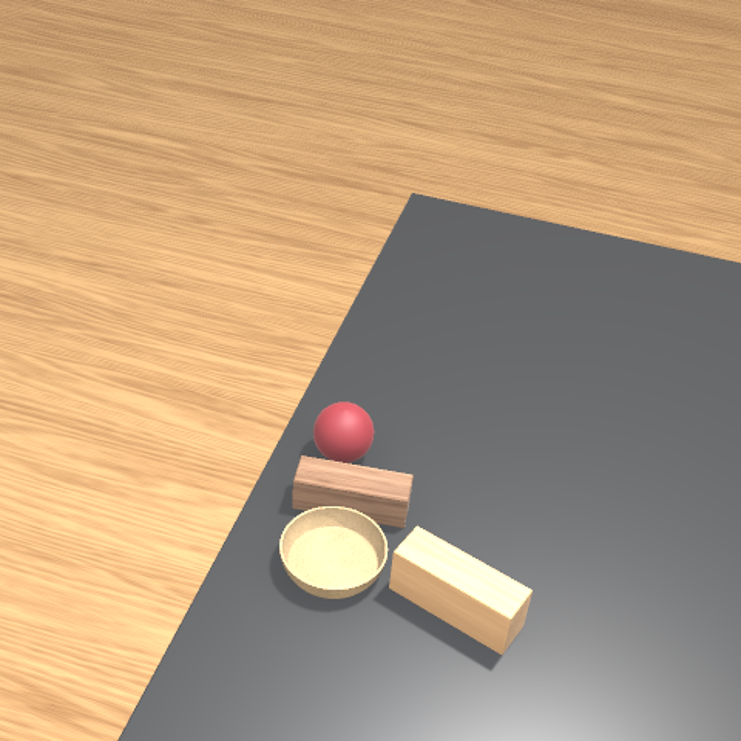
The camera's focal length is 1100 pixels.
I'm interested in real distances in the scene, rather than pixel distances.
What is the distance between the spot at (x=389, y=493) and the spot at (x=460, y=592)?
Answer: 12.5cm
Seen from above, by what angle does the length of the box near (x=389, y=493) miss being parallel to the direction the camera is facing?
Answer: 84 degrees
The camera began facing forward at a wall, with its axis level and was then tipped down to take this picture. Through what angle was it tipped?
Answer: 40 degrees
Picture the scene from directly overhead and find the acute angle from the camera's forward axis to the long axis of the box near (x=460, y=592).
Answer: 59 degrees
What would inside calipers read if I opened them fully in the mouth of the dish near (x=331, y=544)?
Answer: 8.7cm
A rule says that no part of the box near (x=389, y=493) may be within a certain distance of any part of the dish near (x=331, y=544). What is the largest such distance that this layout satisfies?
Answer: 0.7cm
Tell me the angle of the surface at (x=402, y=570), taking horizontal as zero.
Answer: 90 degrees
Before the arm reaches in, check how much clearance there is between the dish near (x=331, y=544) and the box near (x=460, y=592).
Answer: 0.8cm
